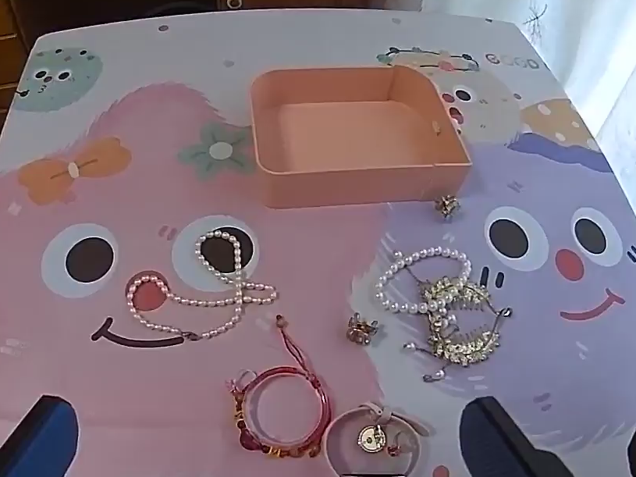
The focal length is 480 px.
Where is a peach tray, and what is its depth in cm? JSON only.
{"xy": [341, 137], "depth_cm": 43.8}
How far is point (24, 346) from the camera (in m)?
0.331
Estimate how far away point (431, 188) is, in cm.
39.1
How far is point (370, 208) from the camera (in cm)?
40.1
